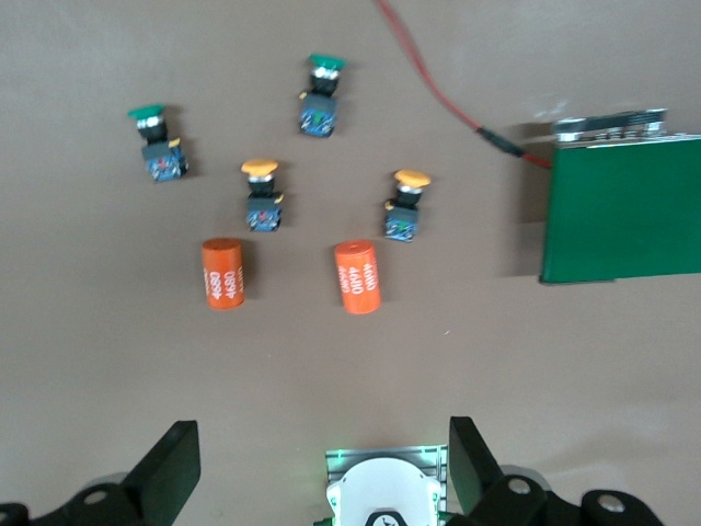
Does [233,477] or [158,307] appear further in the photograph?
[233,477]

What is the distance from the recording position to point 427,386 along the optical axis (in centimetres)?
62.0

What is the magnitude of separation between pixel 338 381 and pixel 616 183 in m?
0.427

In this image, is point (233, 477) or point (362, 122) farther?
point (233, 477)

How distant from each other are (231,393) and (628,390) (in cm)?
58.6

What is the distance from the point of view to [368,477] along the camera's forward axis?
0.655 m

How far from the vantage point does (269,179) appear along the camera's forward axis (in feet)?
1.564

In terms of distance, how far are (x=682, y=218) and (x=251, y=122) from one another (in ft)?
1.558

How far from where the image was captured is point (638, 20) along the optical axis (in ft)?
1.417

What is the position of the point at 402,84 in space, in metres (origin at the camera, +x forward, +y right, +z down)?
(0.458, 0.053, -0.198)

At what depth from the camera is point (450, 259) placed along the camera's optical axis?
1.773 feet

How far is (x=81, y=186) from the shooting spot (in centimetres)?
50.3

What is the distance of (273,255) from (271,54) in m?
0.231

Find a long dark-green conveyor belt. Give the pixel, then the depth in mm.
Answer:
[624, 214], 441 mm

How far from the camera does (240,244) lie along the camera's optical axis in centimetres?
51.2

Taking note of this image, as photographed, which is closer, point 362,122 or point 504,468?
point 362,122

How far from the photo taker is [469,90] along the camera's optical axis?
0.460m

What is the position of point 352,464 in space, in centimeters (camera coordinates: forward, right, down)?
(68.2, -0.3, 31.7)
